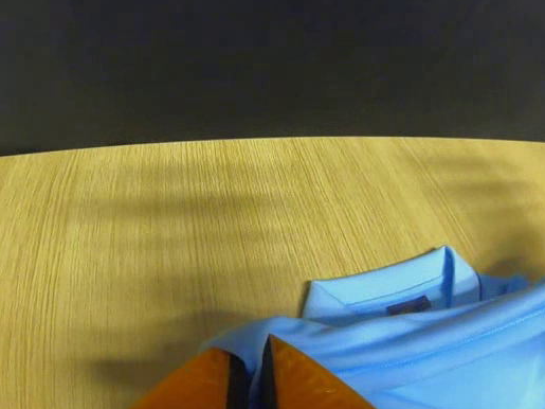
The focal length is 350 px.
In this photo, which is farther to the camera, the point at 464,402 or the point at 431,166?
the point at 431,166

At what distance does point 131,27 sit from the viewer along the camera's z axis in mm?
199

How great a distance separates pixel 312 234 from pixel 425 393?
0.573ft

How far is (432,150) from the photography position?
1.343 ft

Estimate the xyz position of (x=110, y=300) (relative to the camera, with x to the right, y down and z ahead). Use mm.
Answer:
(-116, 80, 216)

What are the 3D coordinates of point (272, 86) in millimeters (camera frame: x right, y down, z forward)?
(1, -119, 284)

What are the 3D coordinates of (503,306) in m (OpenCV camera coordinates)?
(0.163, 0.082, 0.188)

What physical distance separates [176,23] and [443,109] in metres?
0.305

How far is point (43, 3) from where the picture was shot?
0.157 metres

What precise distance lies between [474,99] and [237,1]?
296mm

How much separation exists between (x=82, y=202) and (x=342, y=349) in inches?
9.96

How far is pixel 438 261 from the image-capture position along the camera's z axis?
0.275 m

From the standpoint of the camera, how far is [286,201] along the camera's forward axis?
313 millimetres

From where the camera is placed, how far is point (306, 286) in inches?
9.94

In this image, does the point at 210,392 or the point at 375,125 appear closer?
the point at 210,392

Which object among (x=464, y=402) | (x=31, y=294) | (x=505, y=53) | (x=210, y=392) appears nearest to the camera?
(x=210, y=392)

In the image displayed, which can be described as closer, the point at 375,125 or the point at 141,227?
the point at 141,227

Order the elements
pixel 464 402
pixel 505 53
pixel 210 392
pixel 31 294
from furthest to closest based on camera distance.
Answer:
pixel 505 53, pixel 31 294, pixel 464 402, pixel 210 392

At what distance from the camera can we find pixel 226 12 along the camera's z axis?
0.670ft

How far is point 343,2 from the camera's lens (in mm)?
206

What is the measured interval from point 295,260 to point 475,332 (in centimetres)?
15.3

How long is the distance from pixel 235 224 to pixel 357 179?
14.5cm

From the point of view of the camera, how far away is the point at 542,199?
38.4cm
